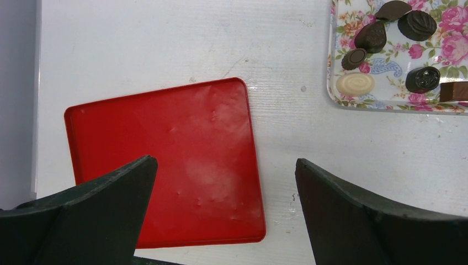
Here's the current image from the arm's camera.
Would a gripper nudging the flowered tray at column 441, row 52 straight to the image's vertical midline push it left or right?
left
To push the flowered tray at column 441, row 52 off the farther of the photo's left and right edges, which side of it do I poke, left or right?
right
